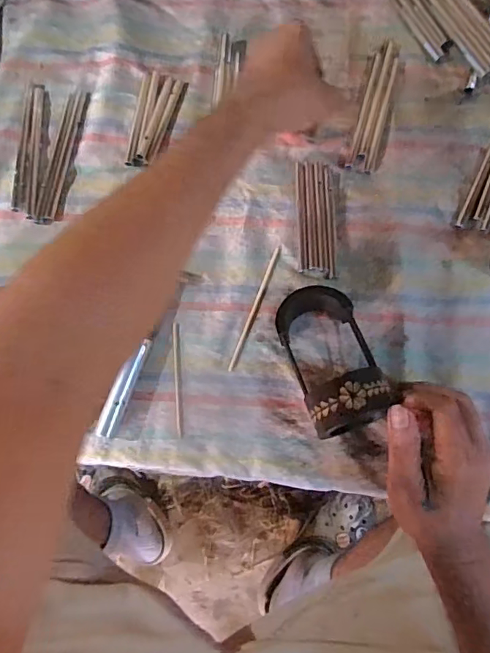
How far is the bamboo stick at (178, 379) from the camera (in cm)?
43.4
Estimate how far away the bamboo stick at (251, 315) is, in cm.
44.5
